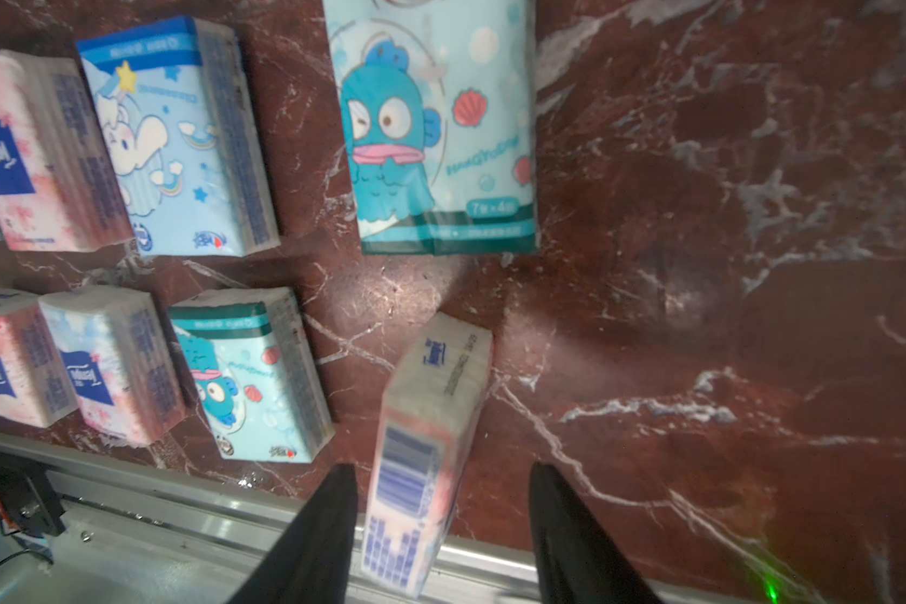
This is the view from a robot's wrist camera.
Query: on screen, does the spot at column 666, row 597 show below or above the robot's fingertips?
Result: below
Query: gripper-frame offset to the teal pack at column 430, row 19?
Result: 4 mm to the left, 100 mm up, 40 mm forward
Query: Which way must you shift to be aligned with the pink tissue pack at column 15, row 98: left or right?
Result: left
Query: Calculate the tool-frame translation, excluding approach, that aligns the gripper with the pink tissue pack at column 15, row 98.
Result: 168 mm to the left, 82 mm up
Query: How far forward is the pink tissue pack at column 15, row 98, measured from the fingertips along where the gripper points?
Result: 92 mm
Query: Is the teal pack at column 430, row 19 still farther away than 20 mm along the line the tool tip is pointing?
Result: yes
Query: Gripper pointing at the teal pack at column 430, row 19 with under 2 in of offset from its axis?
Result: no
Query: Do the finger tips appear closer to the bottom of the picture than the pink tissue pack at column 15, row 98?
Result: yes
